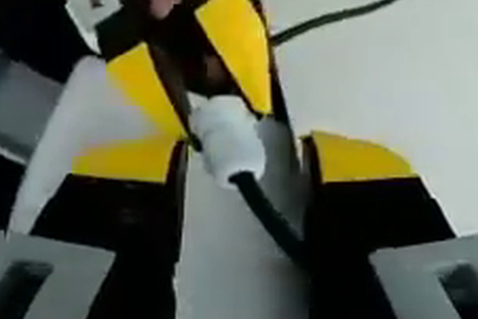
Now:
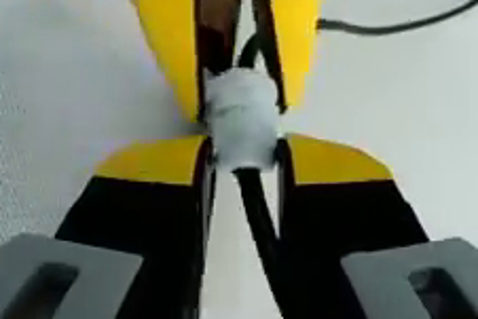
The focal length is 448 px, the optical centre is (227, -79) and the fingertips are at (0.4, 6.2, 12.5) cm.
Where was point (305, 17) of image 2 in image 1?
[244, 35]
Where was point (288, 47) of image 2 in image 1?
[237, 65]
